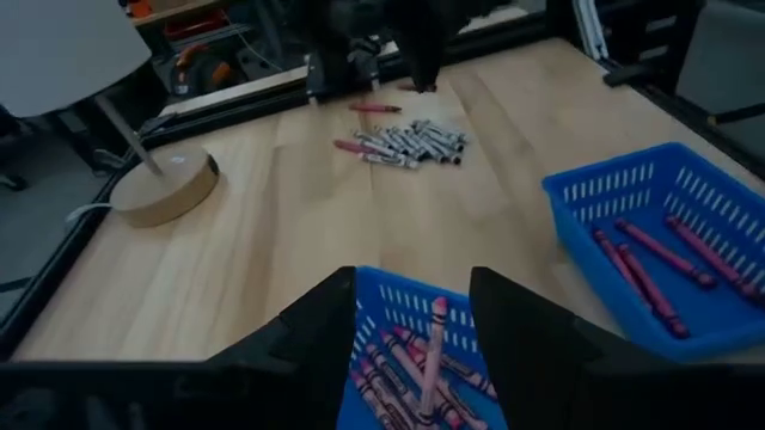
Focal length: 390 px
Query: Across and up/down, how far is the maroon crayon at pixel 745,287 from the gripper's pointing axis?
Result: 230 mm to the right; 75 mm down
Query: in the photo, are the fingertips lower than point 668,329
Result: no
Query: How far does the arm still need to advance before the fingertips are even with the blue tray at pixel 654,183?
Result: 211 mm
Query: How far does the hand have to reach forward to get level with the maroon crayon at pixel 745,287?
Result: 129 mm
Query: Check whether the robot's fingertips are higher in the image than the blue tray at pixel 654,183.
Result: no
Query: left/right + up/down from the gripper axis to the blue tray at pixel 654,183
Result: 211 mm to the right; 25 mm down
